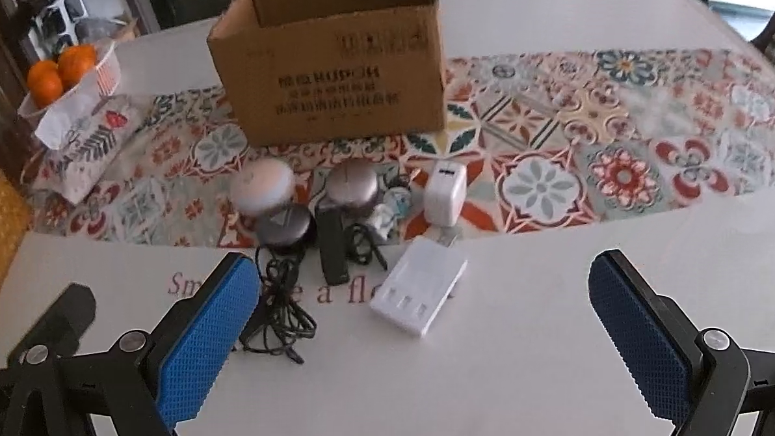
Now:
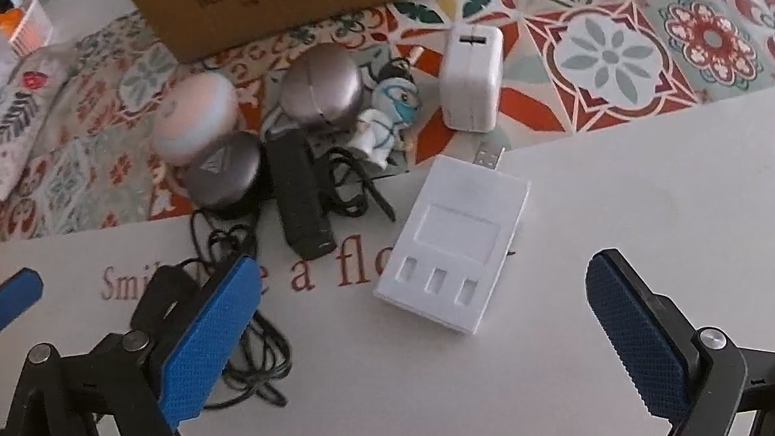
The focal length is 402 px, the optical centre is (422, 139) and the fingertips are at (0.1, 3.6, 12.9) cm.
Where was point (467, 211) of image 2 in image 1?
[428, 269]
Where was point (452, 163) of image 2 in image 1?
[424, 241]
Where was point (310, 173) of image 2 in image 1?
[340, 235]
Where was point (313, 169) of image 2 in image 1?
[342, 234]
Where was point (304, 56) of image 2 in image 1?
[344, 163]
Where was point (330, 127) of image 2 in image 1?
[356, 211]
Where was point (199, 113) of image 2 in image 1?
[270, 186]
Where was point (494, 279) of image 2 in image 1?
[437, 307]
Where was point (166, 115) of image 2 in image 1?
[245, 182]
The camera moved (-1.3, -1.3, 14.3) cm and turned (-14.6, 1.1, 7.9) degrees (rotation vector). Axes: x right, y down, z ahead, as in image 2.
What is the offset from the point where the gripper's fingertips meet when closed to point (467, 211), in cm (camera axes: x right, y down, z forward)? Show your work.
Same point in image 1: (428, 269)
Lens distortion: too large to triangulate
Estimated depth ≈ 18.1 cm
Right of the camera = (x − centre x) × depth / focal length = (467 − 422) × 18.1 / 402 = 2.0 cm
Down from the camera = (y − centre y) × depth / focal length = (211 − 139) × 18.1 / 402 = 3.2 cm
Offset = (right, down, depth) − fingertips = (2.0, 3.2, 18.1) − (0.1, 3.6, 12.9) = (1.9, -0.4, 5.2) cm
Would the fingertips close on that exact spot? no
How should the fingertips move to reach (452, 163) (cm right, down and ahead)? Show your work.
Same point in image 1: (424, 241)
Lens distortion: small
Corrected for the turn = (424, 241) rotated by (14.6, -1.1, -7.9) degrees = (423, 136)
Shift in x = 423 − 452 = -29 px
Pixels from centre = 423 − 422 = 1 px
Depth = (focal length × move right − pixels from centre × move ahead) / shift = (402 × (-1.3) − 1 × 14.3) / (-29) = (-522.6 − 14.3) / (-29) = -536.9 / (-29) = 18.5 cm
Right of the camera = (x − centre x) × depth / focal length = (452 − 422) × 18.5 / 402 = 1.4 cm
Down from the camera = (y − centre y) × depth / focal length = (163 − 139) × 18.5 / 402 = 1.1 cm
Offset = (right, down, depth) − fingertips = (1.4, 1.1, 18.5) − (0.1, 3.6, 12.9) = (1.3, -2.5, 5.6) cm
Would the fingertips close on that exact spot? no
